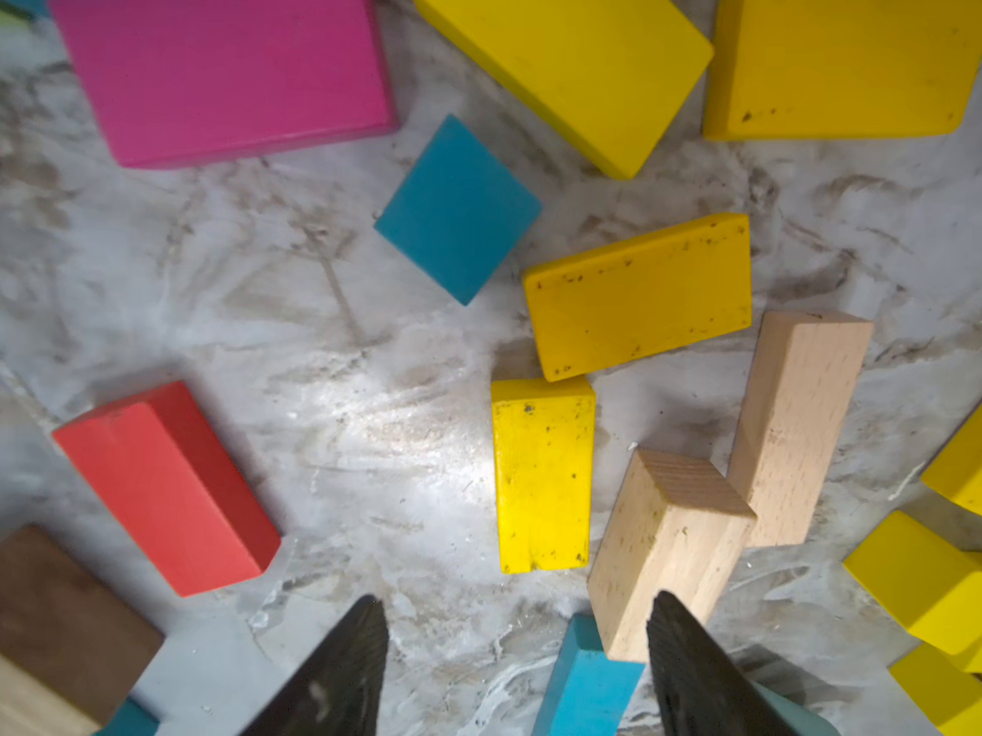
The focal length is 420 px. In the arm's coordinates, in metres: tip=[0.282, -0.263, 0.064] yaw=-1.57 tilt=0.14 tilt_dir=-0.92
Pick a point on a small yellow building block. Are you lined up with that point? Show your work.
Small yellow building block: pixel (544, 414)
Where the gripper would land: (505, 503)
Offset right in the image ≈ 0.011 m
Offset up in the image ≈ 0.028 m
Image right, in the arm's axes = (cos(yaw), sin(yaw)) = (cos(-1.57), sin(-1.57)) = (0.001, -1.000)
Image up, in the arm's axes = (-sin(yaw), cos(yaw)) = (1.000, 0.001)
Move = offset right · image right + offset up · image up = 0.011 · (0.001, -1.000) + 0.028 · (1.000, 0.001) = (0.028, -0.011) m
Goal = tip + move = (0.282, -0.263) + (0.028, -0.011) = (0.310, -0.274) m
Length of the move = √(0.028² + (-0.011)²) = 0.030 m
Lined up (within 0.02 m)? 0.030 ≥ 0.02, so no
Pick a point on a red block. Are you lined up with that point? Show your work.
Red block: pixel (144, 448)
Where the gripper would land: (505, 503)
Offset right in the image ≈ -0.097 m
Offset up in the image ≈ 0.023 m
Image right, in the arm's axes = (cos(yaw), sin(yaw)) = (cos(-1.57), sin(-1.57)) = (0.001, -1.000)
Image up, in the arm's axes = (-sin(yaw), cos(yaw)) = (1.000, 0.001)
Move = offset right · image right + offset up · image up = -0.097 · (0.001, -1.000) + 0.023 · (1.000, 0.001) = (0.023, 0.097) m
Goal = tip + move = (0.282, -0.263) + (0.023, 0.097) = (0.305, -0.166) m
Length of the move = √(0.023² + 0.097²) = 0.100 m
Lined up (within 0.02 m)? 0.100 ≥ 0.02, so no
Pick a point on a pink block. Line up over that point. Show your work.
Pink block: pixel (219, 73)
Where the gripper would land: (505, 503)
Offset right in the image ≈ -0.058 m
Offset up in the image ≈ 0.104 m
Image right, in the arm's axes = (cos(yaw), sin(yaw)) = (cos(-1.57), sin(-1.57)) = (0.001, -1.000)
Image up, in the arm's axes = (-sin(yaw), cos(yaw)) = (1.000, 0.001)
Move = offset right · image right + offset up · image up = -0.058 · (0.001, -1.000) + 0.104 · (1.000, 0.001) = (0.104, 0.058) m
Goal = tip + move = (0.282, -0.263) + (0.104, 0.058) = (0.386, -0.205) m
Length of the move = √(0.104² + 0.058²) = 0.119 m
Lined up before moving (within 0.02 m)? 0.119 ≥ 0.02, so no
